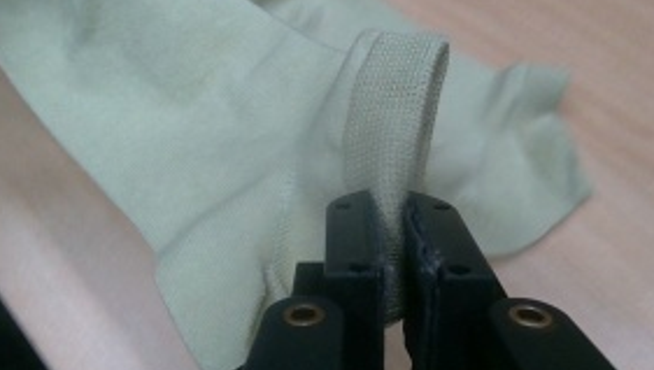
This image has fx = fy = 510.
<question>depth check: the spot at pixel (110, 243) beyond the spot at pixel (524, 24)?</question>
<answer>no</answer>
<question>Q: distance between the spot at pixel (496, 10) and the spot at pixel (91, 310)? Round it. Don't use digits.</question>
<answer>twenty-four centimetres</answer>
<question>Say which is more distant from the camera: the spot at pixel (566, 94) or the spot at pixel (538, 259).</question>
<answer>the spot at pixel (566, 94)</answer>
